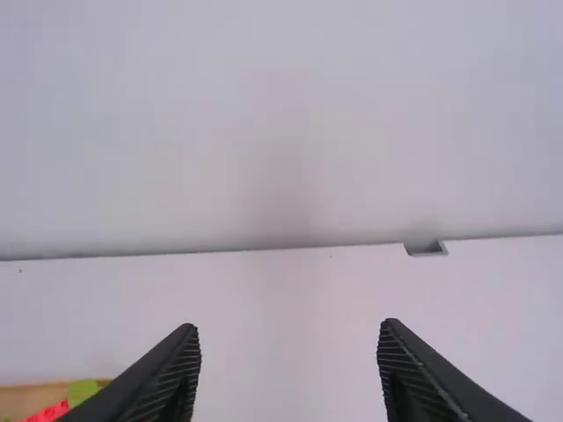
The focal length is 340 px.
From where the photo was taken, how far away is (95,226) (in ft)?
1.781

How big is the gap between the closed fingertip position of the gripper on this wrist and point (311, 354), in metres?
0.361

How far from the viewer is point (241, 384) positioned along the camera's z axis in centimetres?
39.9

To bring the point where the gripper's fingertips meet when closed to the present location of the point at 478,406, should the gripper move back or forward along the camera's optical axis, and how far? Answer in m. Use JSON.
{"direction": "back", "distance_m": 0.042}

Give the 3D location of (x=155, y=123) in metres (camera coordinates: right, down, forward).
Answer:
(-0.171, -0.116, 0.437)

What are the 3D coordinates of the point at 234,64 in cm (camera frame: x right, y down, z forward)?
(-6.4, -17.4, 39.8)

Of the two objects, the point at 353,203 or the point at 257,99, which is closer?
the point at 257,99

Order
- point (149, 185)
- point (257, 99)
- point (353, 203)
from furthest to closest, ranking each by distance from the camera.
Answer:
point (353, 203) → point (149, 185) → point (257, 99)

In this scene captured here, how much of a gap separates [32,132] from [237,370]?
39.7cm

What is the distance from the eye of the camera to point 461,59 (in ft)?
1.325

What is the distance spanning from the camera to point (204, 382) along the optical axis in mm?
400

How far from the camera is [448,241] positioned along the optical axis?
0.571 m

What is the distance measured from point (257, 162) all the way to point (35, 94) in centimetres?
27.9

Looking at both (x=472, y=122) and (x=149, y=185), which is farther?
(x=149, y=185)

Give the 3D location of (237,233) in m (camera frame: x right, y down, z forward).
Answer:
(-0.084, 0.032, 0.568)

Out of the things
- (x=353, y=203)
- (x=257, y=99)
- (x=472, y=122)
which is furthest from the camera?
(x=353, y=203)

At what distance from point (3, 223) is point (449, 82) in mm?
676

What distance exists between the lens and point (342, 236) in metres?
0.585

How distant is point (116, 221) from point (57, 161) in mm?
121

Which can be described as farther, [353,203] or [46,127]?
[353,203]

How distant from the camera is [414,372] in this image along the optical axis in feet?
0.227

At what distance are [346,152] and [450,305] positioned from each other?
25.9 cm

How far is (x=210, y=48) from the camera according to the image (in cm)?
38.6

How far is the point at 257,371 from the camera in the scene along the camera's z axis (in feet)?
1.348

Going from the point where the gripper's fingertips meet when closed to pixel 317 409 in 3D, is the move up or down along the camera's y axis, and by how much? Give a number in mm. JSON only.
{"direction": "down", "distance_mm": 182}

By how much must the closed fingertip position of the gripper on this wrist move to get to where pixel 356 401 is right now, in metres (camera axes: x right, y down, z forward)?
(0.076, 0.176, 0.289)

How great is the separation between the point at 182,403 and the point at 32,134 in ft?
1.618
